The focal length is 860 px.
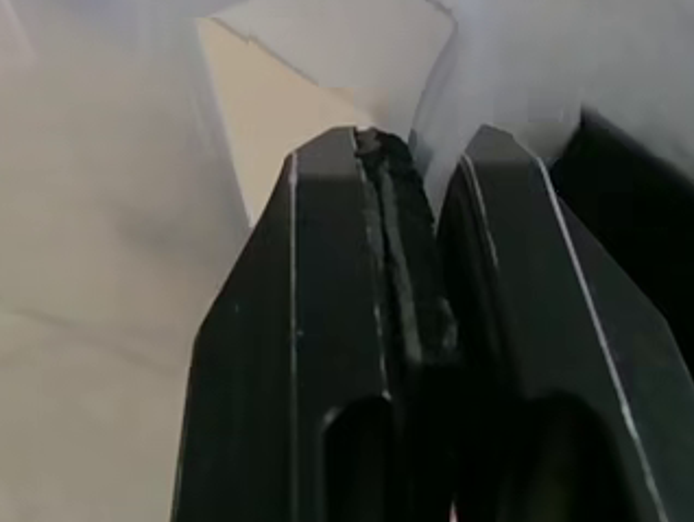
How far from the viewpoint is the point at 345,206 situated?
73 mm

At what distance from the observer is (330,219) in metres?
0.07

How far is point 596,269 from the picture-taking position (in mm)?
71

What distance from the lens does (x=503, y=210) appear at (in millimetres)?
72

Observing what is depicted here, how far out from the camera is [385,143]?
0.223 ft
